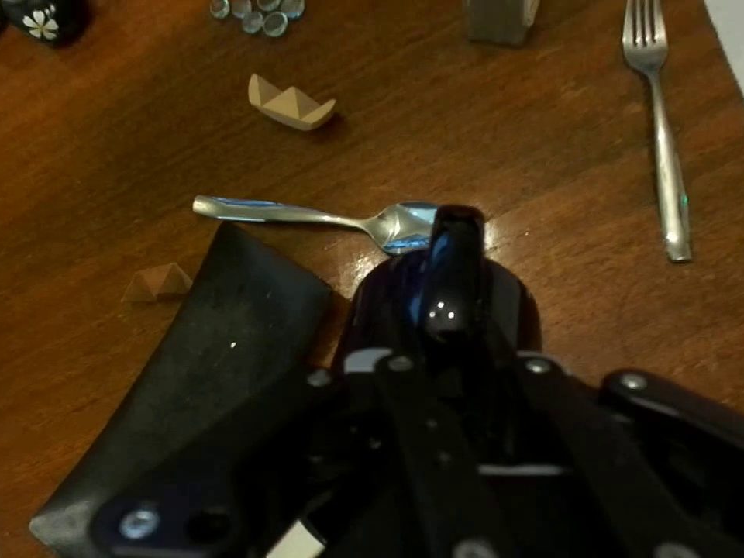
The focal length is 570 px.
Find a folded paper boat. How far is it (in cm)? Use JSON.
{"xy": [292, 103], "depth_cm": 41.5}
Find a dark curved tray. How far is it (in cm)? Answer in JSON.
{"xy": [216, 332], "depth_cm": 39.3}
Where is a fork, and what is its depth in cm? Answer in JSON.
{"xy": [663, 147], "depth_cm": 34.9}
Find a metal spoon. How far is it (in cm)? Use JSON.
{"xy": [294, 213], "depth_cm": 41.3}
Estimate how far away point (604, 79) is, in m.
0.38
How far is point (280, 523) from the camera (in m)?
0.11
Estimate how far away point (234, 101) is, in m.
0.46
